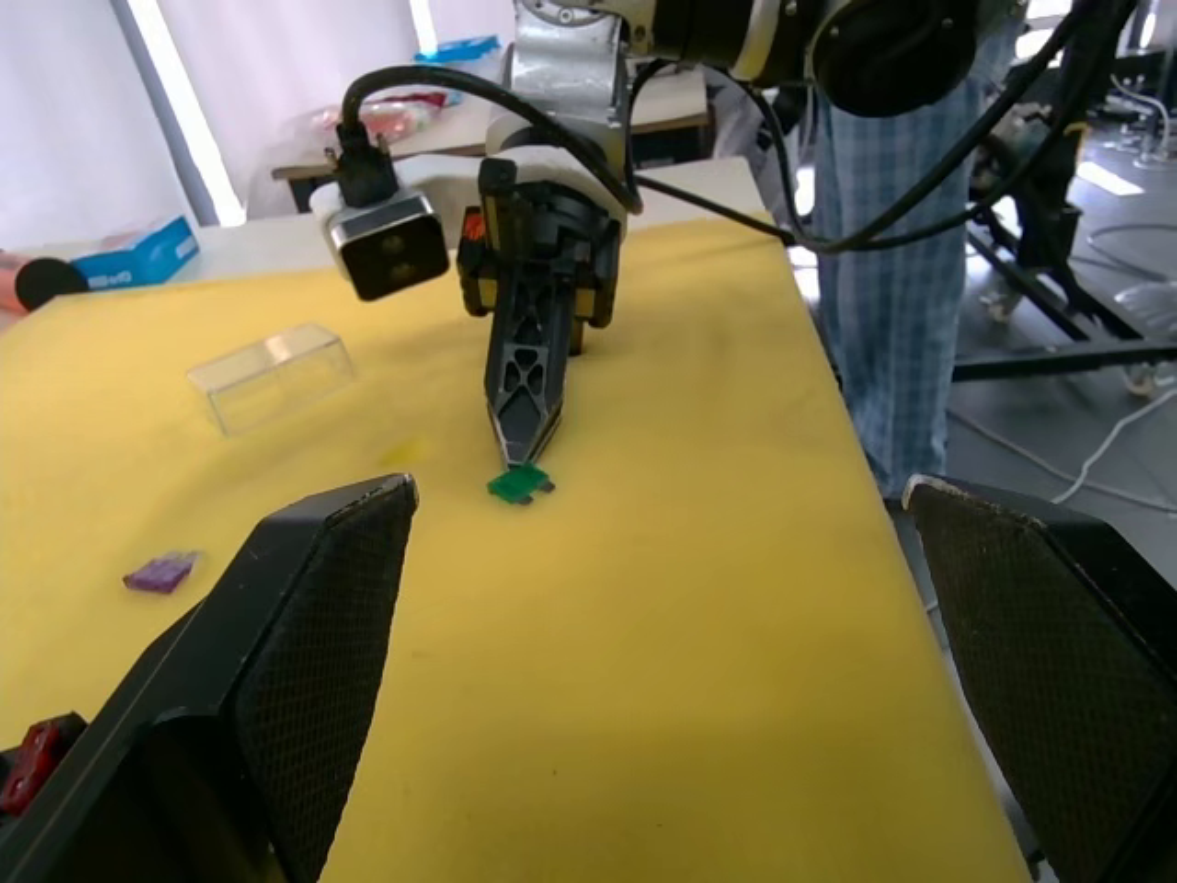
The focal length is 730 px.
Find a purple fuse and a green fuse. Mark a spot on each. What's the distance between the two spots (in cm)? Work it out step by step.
Purple fuse: at (160, 574), depth ≈ 24.2 cm
Green fuse: at (521, 482), depth ≈ 25.5 cm
Offset across the image ≈ 12.4 cm
Depth offset = 25.5 − 24.2 = 1.3 cm
Straight-line distance = √(offset across the image² + depth offset²) = √(12.4² + 1.3²) = 12.5 cm
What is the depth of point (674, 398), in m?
0.291
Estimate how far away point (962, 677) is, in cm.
9.0
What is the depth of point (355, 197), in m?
0.279
